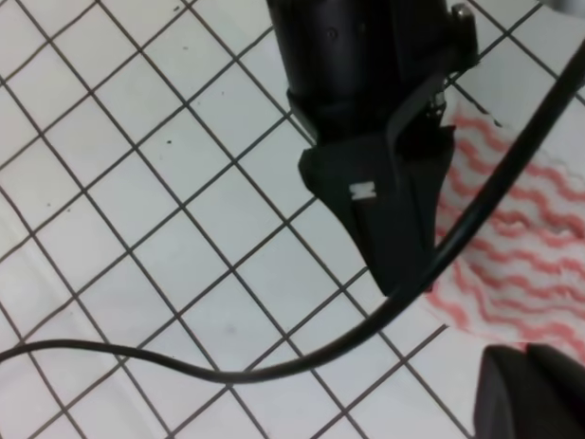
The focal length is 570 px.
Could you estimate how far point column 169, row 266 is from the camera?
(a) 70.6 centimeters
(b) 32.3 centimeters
b
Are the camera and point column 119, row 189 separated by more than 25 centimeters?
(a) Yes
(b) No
a
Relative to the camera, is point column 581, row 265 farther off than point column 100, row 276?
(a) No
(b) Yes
a
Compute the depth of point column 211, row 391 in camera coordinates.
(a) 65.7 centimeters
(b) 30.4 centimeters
b
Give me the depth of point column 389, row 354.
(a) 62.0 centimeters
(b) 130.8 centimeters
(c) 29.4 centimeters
c
